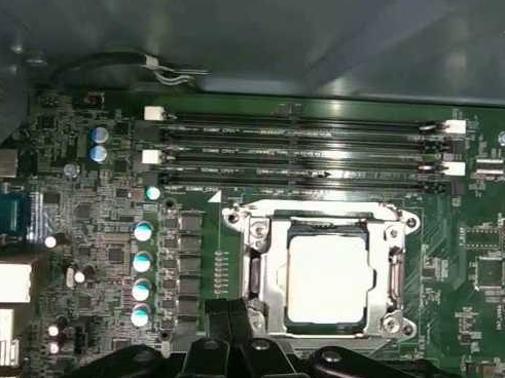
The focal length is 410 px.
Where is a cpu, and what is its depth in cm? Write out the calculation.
Pixel: (328, 281)
Edges: (329, 233), (329, 324)
Size in pixels = 324 - 233 = 91 px
Real size ≈ 4.5 cm
Distance = focal length × real size / size in pixels = 410 × 4.5 / 91 = 20.3 cm
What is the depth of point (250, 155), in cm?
20.8
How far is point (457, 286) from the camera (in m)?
0.214
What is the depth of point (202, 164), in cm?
20.6
